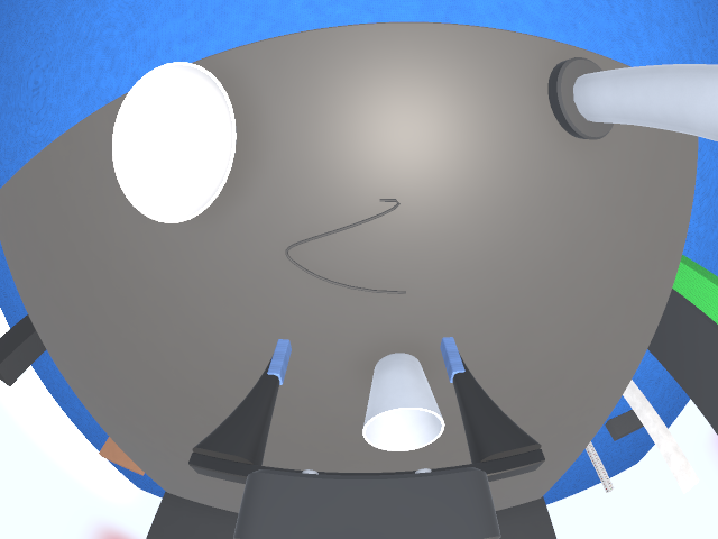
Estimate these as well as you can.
> How much deeper does pixel (64, 262) sit in the image than the bowl located at (174, 142)? Reply in plain English.
The front-to-back separation from the bowl located at (174, 142) back to pixel (64, 262) is 71 millimeters.
> How much deeper does pixel (336, 349) sit in the image than the cup located at (396, 393)? Reply in plain English.
The front-to-back separation from the cup located at (396, 393) back to pixel (336, 349) is 72 millimeters.
> Depth to pixel (379, 233), please. Reply in plain English.
As far as I can tell, pixel (379, 233) is 286 millimeters from the camera.
> Tell me the distance from the viewpoint to pixel (374, 212). Reply in plain English.
As far as I can tell, pixel (374, 212) is 278 millimeters from the camera.
> What is the depth value of pixel (310, 247)? Reply in plain English.
The photo places pixel (310, 247) at a depth of 295 millimeters.
> What's the camera depth reading for pixel (320, 163)? Reply in plain English.
From where the picture was taken, pixel (320, 163) is about 259 millimeters away.
> Determine the distance from the cup located at (396, 393) to the bowl located at (174, 142). Reply in plain English.
The straight-line distance between the cup located at (396, 393) and the bowl located at (174, 142) is 351 millimeters.
> Judging from the image, how far is pixel (64, 262) from pixel (374, 212)? Reply in plain English.
Pixel (374, 212) lies at a distance from pixel (64, 262) of about 518 millimeters.
